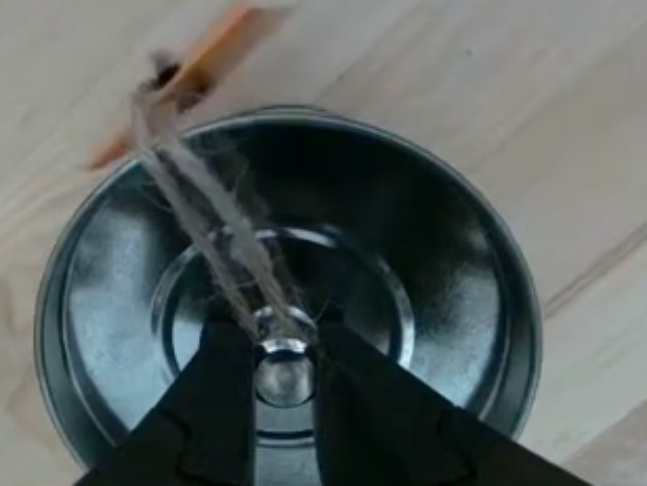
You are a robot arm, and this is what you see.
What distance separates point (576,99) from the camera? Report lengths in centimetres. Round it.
I'd estimate 21 centimetres.

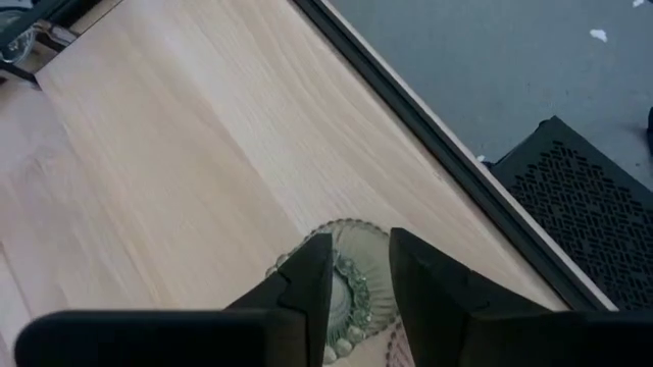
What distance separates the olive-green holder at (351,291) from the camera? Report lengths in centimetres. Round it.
I'd estimate 19 centimetres.

